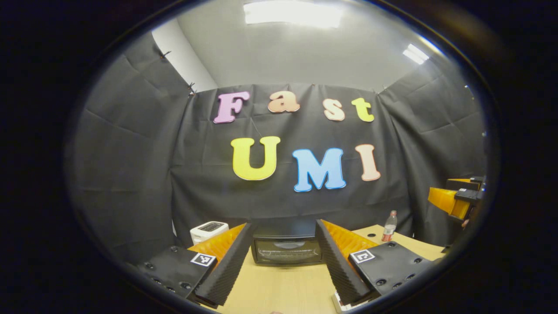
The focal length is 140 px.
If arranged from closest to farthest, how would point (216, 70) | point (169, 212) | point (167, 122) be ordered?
1. point (169, 212)
2. point (167, 122)
3. point (216, 70)

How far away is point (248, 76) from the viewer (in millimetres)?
2170

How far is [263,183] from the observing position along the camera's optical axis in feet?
2.978

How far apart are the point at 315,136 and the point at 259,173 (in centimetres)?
51.9

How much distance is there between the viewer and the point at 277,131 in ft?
3.356

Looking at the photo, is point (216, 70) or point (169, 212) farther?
point (216, 70)

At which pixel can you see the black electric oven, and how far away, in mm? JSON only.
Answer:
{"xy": [285, 248], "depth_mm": 455}

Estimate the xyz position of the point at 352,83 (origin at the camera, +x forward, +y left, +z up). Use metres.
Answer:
(1.910, -1.325, 1.589)

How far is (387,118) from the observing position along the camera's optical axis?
3.335 feet

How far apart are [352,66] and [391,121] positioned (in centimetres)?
145.7

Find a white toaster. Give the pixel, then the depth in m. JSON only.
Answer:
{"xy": [209, 231], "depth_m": 0.538}

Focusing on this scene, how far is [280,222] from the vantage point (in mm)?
843

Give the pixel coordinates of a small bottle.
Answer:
(389, 226)

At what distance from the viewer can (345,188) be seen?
887 mm

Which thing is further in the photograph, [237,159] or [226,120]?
[226,120]

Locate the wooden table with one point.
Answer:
(279, 288)

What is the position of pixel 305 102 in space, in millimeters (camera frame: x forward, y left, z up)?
(1108, -230, 573)

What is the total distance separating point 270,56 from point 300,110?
1683 mm

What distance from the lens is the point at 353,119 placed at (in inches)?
41.44

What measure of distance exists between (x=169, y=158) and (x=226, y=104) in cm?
73.1

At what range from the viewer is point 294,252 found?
45.1 centimetres
